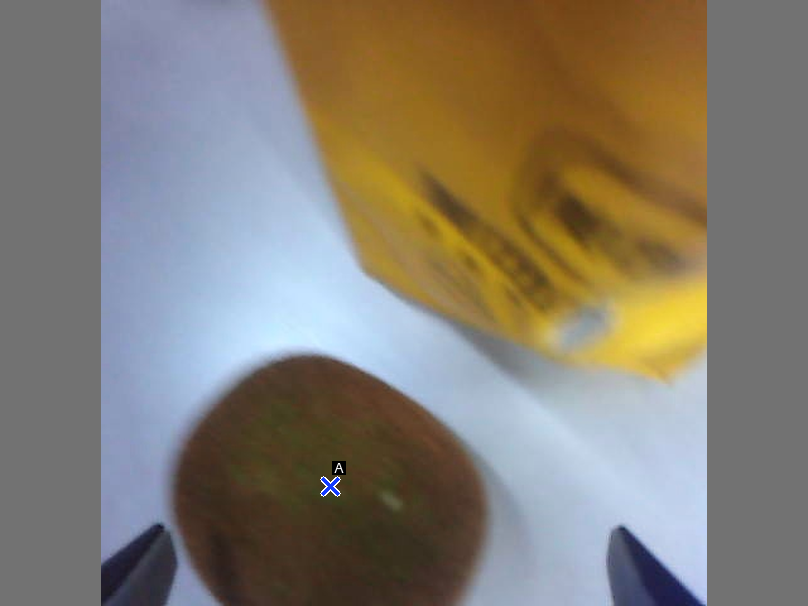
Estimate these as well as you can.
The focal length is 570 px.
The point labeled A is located 2.5 centimeters from the end effector's fingertips.
